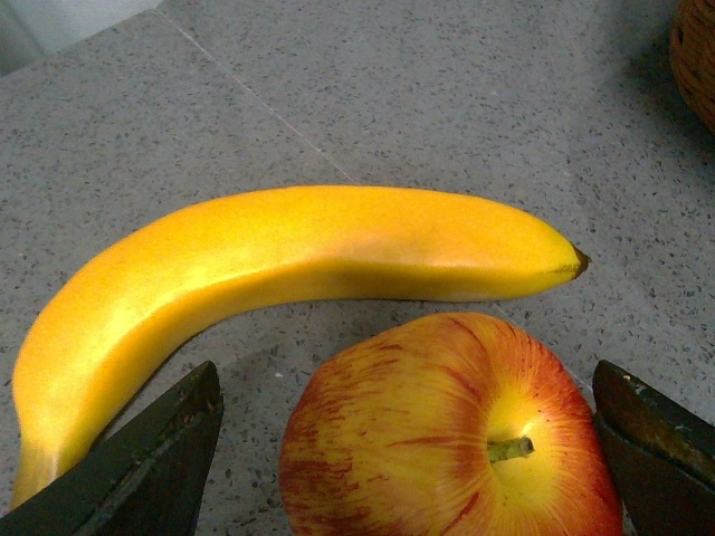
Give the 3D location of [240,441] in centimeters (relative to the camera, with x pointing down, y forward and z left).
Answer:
(5.4, 14.4, 3.8)

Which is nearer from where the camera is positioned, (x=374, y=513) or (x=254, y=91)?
(x=374, y=513)

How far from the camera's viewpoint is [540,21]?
0.247 m

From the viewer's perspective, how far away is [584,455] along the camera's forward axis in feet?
0.289

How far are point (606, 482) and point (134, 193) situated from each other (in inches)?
7.72

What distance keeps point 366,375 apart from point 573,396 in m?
0.045

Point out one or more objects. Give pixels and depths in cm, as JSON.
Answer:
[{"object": "apple", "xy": [446, 437], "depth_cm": 7.8}]

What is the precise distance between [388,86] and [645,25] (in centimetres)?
15.2

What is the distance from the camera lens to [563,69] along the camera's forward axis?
22.8 centimetres

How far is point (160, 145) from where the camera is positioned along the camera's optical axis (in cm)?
20.6

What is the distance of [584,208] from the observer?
0.186 meters

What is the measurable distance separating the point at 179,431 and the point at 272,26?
23.9 cm

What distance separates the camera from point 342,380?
0.290 feet

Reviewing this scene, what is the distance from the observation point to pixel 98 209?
0.621ft

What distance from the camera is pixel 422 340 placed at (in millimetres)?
90

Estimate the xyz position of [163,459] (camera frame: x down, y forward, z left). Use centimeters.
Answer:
(3.2, 7.6, 3.3)

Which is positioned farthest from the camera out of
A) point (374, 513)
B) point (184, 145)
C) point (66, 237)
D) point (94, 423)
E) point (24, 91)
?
point (24, 91)

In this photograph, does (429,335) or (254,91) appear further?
(254,91)
